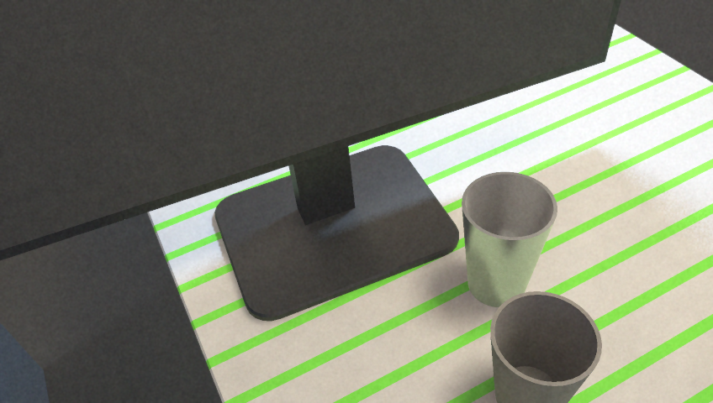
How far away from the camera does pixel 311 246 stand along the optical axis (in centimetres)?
61.1

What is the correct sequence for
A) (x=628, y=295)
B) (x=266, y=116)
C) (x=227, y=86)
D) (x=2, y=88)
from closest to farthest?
(x=2, y=88)
(x=227, y=86)
(x=266, y=116)
(x=628, y=295)

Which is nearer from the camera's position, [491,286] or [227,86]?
[227,86]

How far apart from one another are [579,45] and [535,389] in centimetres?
34.2

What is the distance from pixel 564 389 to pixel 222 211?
15.18 inches

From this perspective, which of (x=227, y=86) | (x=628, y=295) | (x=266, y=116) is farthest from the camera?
(x=628, y=295)

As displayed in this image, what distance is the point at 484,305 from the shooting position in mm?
561

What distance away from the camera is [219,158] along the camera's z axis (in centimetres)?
51.8

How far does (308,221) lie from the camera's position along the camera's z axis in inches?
24.71

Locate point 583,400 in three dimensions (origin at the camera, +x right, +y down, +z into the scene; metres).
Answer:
(0.181, 0.159, 0.494)

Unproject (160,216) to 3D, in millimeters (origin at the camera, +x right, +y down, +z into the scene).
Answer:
(-212, 16, 668)

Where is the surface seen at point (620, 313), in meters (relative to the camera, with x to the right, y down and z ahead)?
(0.233, 0.099, 0.545)

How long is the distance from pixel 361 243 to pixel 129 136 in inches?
9.53

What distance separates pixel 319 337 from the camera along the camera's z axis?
550 millimetres

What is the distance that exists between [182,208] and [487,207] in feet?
1.087

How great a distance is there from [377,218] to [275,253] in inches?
4.29

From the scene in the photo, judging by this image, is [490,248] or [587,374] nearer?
[587,374]

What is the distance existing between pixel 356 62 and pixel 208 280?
0.848ft

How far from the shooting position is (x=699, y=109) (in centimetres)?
72.3

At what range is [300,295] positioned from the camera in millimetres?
571

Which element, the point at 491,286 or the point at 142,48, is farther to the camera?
the point at 491,286

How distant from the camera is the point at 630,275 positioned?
57.2cm

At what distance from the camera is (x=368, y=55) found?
507 mm
